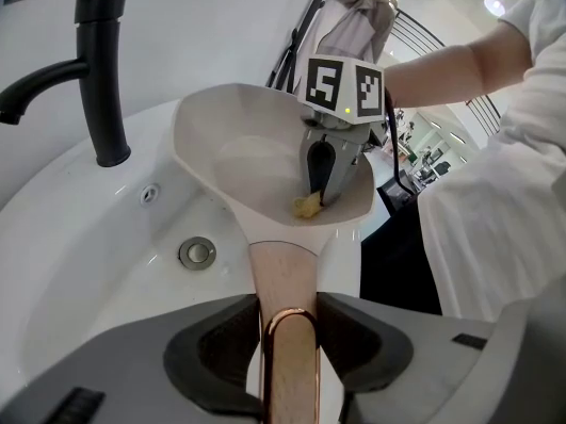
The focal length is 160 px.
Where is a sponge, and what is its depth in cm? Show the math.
Location: (309, 206)
Opposite edges: (293, 211), (319, 203)
Span in pixels = √((319 − 293)² + (211 − 203)²) = 27 px
Actual span ≈ 4.1 cm
Depth = focal length × actual span ÷ span in pixels = 160 × 4.1 ÷ 27 = 24.3 cm
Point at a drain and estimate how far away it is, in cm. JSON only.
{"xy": [197, 251], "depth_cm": 24.5}
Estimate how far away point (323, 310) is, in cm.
8.1
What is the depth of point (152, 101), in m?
0.199
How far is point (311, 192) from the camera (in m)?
0.248
